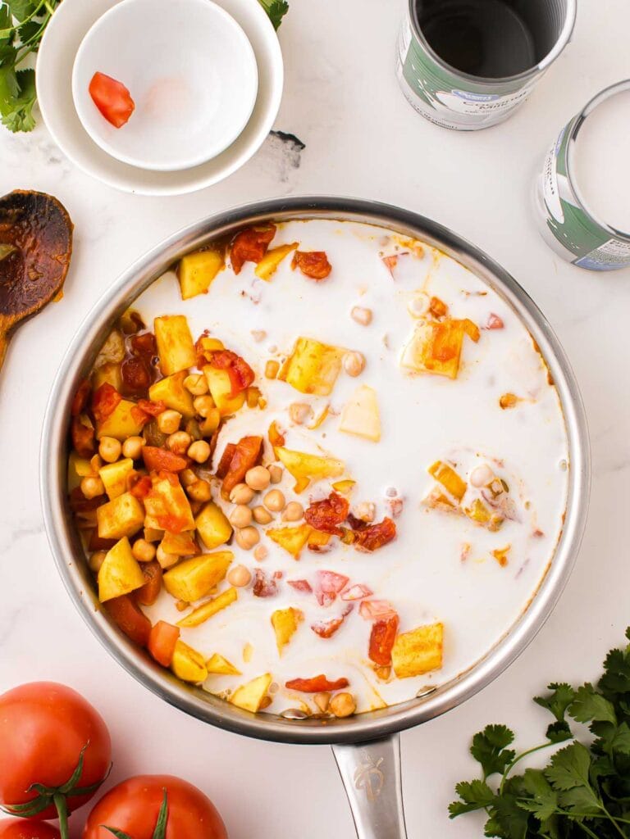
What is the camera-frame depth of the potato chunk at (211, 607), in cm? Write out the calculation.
Edge pixels: (180, 628), (237, 591)
Actual span across the line of sight ≈ 3.8 cm
Span in the image = √((237 − 180)² + (628 − 591)²) = 68 px
Focal length ≈ 1260 px
Distance from the camera = focal length × actual span ÷ span in the image = 1260 × 3.8 ÷ 68 = 70.4 cm
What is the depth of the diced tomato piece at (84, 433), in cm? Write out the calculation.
Edge pixels: (81, 414), (86, 458)
Actual span across the line of sight ≈ 2.5 cm
Span in the image = √((86 − 81)² + (458 − 414)²) = 44 px
Distance from the camera = focal length × actual span ÷ span in the image = 1260 × 2.5 ÷ 44 = 71.6 cm
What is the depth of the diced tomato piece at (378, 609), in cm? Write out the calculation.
Edge pixels: (359, 612), (396, 611)
Actual span across the line of sight ≈ 2.1 cm
Span in the image = √((396 − 359)² + (612 − 611)²) = 37 px
Distance from the camera = focal length × actual span ÷ span in the image = 1260 × 2.1 ÷ 37 = 71.5 cm
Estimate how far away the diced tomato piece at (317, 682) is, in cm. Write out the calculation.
Edge pixels: (285, 685), (348, 682)
Actual span across the line of sight ≈ 3.7 cm
Span in the image = √((348 − 285)² + (685 − 682)²) = 63 px
Distance from the camera = focal length × actual span ÷ span in the image = 1260 × 3.7 ÷ 63 = 74.0 cm
